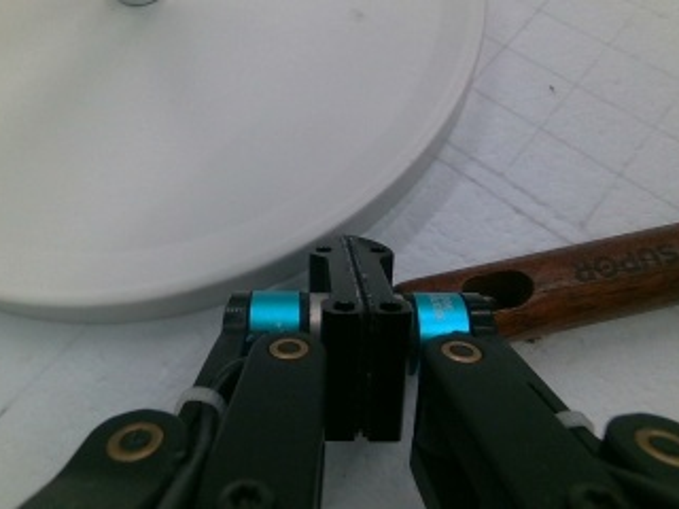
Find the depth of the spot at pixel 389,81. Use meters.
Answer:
0.124 m
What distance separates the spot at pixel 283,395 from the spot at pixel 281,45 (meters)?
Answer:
0.106 m
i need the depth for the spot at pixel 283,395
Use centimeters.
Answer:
5.7 cm
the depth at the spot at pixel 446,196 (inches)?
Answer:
4.9 in
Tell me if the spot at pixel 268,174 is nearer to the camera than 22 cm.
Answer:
yes
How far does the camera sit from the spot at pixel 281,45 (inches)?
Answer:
5.1 in
